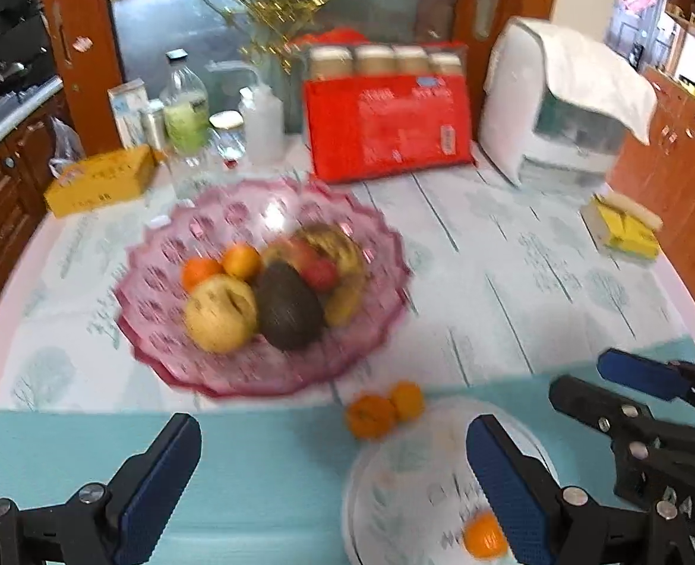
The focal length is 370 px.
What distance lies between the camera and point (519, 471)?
7.7cm

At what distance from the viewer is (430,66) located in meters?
0.489

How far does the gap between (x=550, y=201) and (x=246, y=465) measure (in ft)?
2.028

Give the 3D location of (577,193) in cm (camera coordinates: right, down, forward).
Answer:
(44.8, -18.4, 60.0)

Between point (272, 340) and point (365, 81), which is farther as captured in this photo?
point (365, 81)

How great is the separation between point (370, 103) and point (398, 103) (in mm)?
44

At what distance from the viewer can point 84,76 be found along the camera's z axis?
18.09 inches

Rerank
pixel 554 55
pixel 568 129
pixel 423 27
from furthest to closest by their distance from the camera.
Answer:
1. pixel 423 27
2. pixel 568 129
3. pixel 554 55

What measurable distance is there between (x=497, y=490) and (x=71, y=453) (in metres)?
0.359

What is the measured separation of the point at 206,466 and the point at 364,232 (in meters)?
0.275

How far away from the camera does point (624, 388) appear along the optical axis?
336 millimetres

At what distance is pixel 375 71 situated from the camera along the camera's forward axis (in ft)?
1.495

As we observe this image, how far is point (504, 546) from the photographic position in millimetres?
206

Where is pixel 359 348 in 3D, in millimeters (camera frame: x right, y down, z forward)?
(9, 50, 275)

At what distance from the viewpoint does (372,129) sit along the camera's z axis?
0.482 meters

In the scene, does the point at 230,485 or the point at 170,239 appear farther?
the point at 170,239

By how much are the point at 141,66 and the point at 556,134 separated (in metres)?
0.718

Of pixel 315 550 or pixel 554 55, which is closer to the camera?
pixel 315 550

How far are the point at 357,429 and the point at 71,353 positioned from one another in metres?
0.320

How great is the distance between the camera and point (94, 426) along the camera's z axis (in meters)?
0.267

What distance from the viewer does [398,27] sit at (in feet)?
1.804

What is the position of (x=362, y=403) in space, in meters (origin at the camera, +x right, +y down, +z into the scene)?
(0.013, 0.095, 0.279)

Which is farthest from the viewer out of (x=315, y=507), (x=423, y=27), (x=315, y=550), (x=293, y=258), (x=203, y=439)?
(x=423, y=27)
